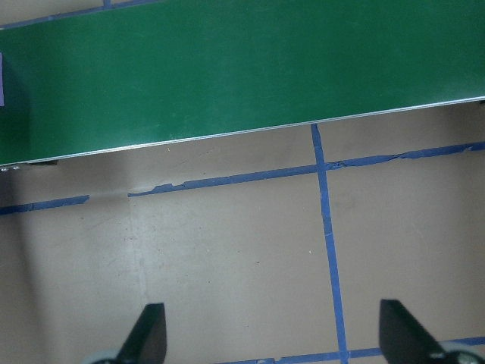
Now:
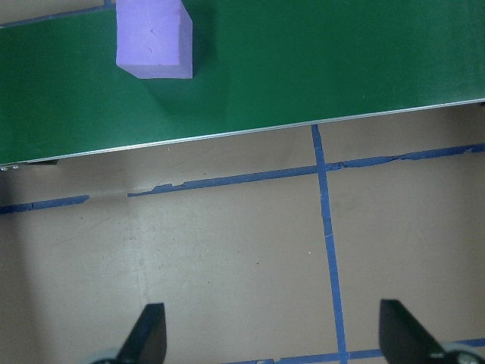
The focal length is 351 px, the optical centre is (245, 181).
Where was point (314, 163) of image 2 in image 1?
[314, 162]
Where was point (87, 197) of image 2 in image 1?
[87, 197]
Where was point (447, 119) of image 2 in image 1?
[446, 118]
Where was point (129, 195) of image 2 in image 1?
[129, 195]
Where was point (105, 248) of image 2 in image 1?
[106, 248]
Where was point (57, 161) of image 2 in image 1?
[57, 162]
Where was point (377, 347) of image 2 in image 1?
[377, 346]
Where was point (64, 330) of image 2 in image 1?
[65, 330]
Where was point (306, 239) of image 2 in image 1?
[306, 238]
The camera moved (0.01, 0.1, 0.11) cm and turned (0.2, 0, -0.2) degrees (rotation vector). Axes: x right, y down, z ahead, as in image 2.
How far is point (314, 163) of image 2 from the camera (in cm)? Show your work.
Match in image 1: (314, 162)
Lens distortion: small
Corrected for the turn = (314, 162) rotated by (-0.2, 0, 0.2) degrees = (314, 163)
Shift in x = 314 - 314 = 0 px, too small to triangulate
Depth by eye ≈ 44.1 cm
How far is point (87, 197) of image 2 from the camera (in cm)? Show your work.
Match in image 1: (87, 197)
Lens distortion: small
Corrected for the turn = (87, 197) rotated by (-0.2, 0, 0.2) degrees = (87, 198)
Shift in y = 198 - 197 = 1 px, too small to triangulate
Depth by eye ≈ 46.0 cm
